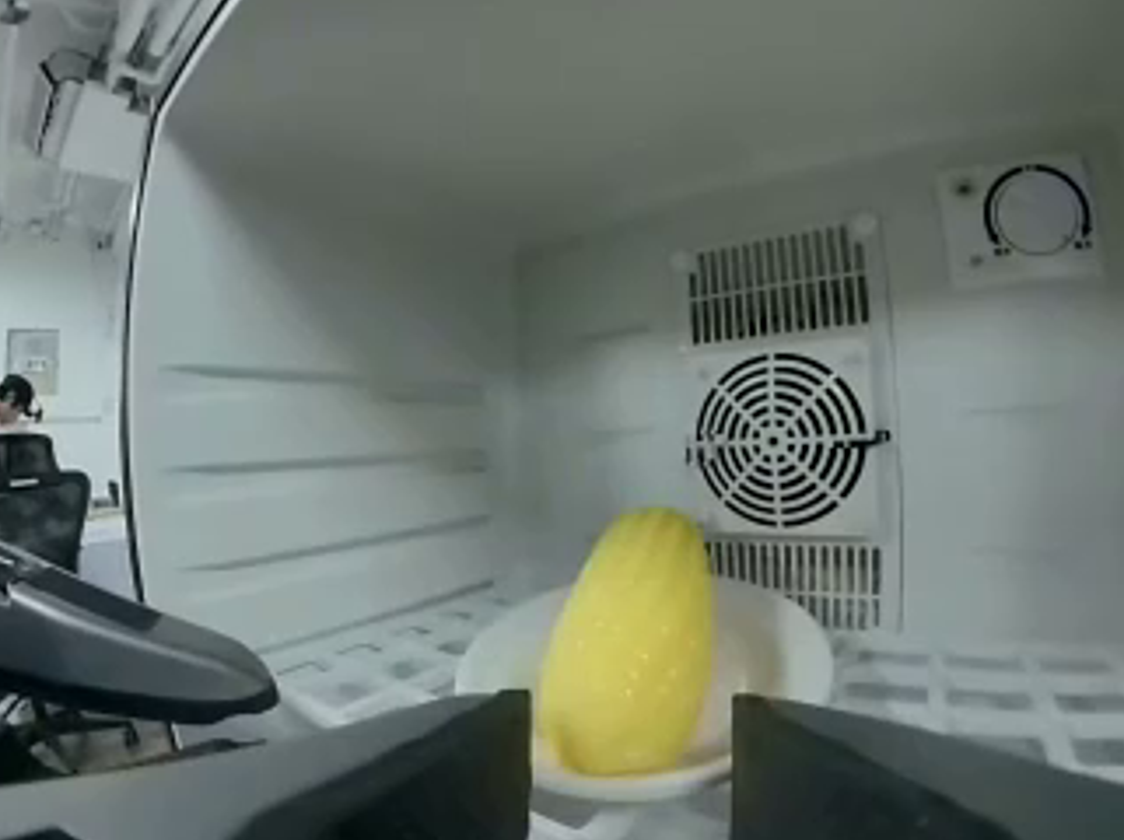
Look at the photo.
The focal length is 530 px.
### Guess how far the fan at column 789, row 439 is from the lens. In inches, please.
9.1 in.

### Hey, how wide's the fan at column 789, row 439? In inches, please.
3.2 in.

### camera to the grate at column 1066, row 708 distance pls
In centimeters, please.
12.7 cm.

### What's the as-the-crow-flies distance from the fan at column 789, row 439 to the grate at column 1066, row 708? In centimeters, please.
14.9 cm.

